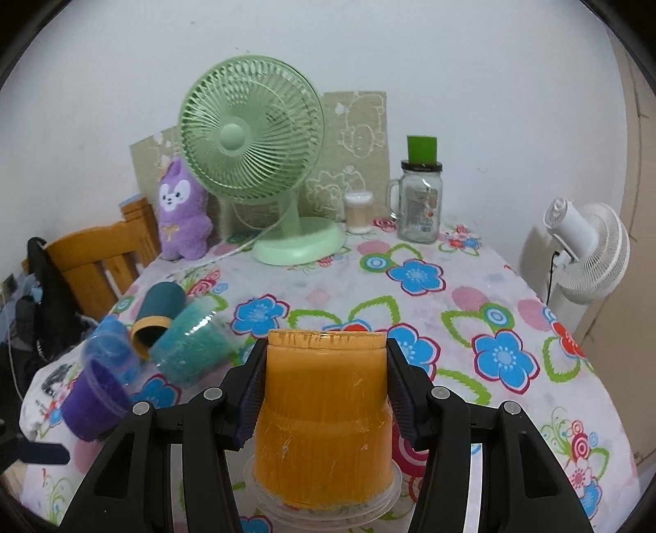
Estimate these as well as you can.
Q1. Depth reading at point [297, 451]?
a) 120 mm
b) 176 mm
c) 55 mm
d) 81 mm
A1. d

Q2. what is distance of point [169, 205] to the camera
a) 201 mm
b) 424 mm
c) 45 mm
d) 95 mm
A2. b

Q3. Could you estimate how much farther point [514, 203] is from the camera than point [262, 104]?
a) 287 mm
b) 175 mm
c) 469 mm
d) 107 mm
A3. a

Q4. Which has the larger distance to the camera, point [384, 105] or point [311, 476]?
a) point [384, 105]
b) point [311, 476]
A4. a

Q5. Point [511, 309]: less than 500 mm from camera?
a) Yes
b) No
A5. a

